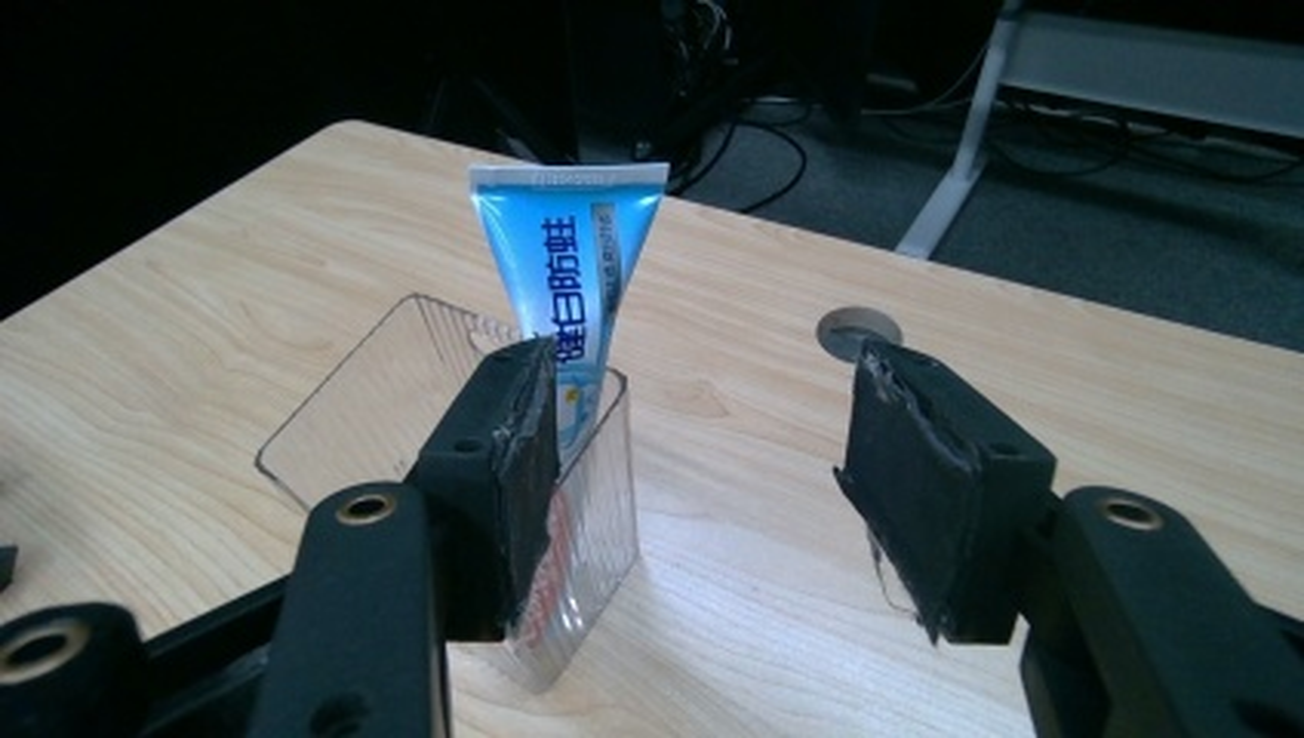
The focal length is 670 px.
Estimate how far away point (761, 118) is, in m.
1.848
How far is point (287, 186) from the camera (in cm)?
57.6
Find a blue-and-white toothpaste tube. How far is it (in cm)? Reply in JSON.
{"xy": [567, 216], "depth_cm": 19.4}
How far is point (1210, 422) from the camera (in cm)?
33.6
